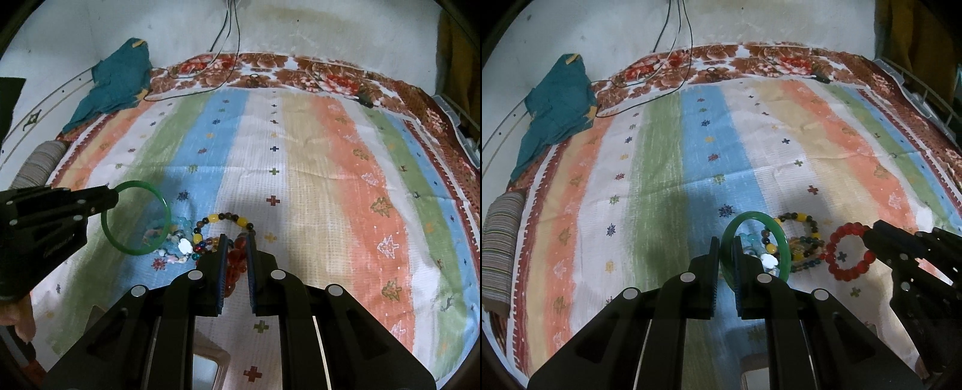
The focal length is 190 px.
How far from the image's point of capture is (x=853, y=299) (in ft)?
0.573

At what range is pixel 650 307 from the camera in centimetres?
6.5

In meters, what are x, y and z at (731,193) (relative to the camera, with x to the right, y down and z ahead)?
(0.009, -0.007, 0.284)

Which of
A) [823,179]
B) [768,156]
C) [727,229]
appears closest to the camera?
[727,229]

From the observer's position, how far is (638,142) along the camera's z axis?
1.233 feet

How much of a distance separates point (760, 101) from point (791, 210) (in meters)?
0.333

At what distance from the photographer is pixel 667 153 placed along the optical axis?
346 millimetres

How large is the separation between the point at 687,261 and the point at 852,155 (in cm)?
37.3

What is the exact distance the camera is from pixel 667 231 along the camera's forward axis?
254mm

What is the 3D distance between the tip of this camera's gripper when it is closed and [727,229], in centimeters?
1.2

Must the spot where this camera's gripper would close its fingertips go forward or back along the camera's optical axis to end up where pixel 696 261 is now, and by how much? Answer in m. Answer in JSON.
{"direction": "back", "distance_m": 0.035}

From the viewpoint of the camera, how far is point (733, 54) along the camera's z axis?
620mm

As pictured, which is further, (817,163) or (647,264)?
(817,163)

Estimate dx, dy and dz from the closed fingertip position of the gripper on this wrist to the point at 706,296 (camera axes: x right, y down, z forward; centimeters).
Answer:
(-0.7, 0.7, -6.1)

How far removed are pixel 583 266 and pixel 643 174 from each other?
0.201 meters

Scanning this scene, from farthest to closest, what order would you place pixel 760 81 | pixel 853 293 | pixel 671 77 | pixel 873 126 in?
pixel 671 77 > pixel 760 81 > pixel 873 126 > pixel 853 293

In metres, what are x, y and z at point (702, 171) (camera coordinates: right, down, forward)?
(-0.039, -0.046, 0.314)

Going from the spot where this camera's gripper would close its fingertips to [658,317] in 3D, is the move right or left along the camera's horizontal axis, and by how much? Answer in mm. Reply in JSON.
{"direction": "left", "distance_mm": 24}

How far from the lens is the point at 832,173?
0.291 metres

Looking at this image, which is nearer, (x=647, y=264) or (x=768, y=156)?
(x=647, y=264)

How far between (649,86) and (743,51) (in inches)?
16.94

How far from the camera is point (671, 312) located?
5.6 centimetres

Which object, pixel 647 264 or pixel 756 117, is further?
pixel 756 117

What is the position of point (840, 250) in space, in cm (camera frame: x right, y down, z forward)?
(16.3, 7.4, 21.8)

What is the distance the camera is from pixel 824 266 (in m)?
0.210

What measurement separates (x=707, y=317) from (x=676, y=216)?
0.704 feet

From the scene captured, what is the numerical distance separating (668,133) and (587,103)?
1.594 ft
